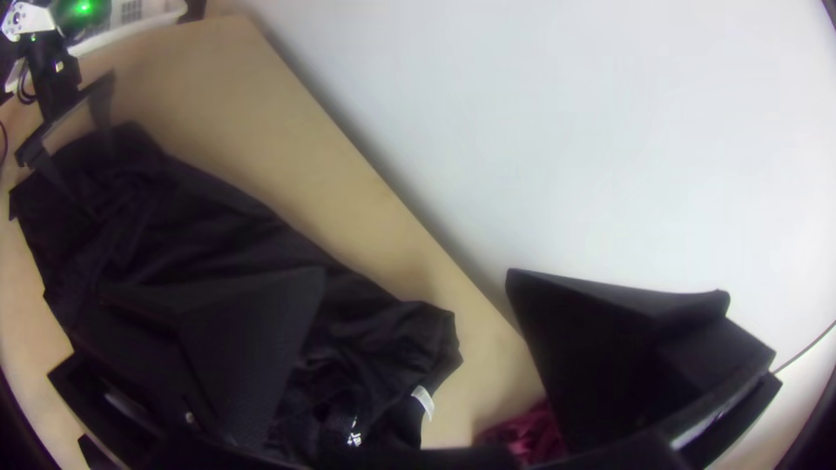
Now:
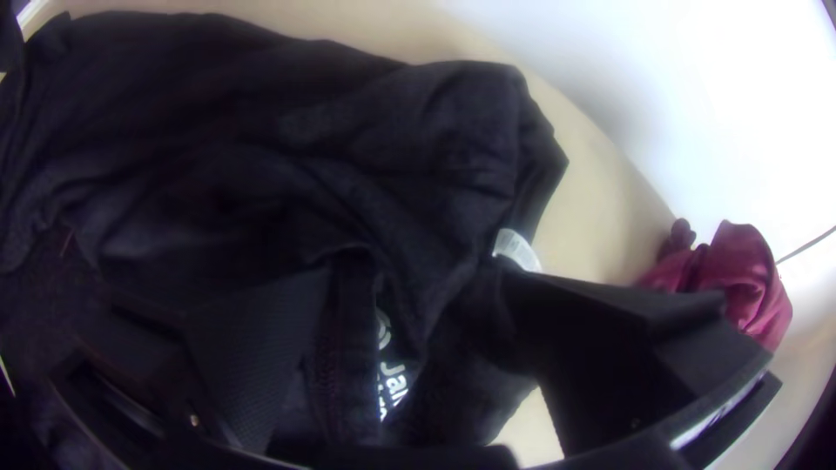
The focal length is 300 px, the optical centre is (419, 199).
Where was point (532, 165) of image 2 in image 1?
[443, 359]
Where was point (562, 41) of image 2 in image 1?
[513, 254]
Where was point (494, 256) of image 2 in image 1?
[411, 396]
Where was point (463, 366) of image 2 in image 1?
[384, 436]
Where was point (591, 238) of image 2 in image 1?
[473, 396]
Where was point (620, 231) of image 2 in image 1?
[499, 394]
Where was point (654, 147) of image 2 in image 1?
hidden
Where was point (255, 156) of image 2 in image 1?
[321, 344]
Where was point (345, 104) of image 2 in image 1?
[360, 325]
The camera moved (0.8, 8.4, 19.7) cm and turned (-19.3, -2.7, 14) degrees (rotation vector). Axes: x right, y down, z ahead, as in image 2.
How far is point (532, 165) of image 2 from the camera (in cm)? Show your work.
In image 1: (443, 359)
Lens distortion: too large to triangulate
Estimated depth ~ 17.5 cm
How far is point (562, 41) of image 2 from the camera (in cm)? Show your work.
In image 1: (513, 254)
Lens distortion: too large to triangulate
Estimated depth ~ 31.9 cm
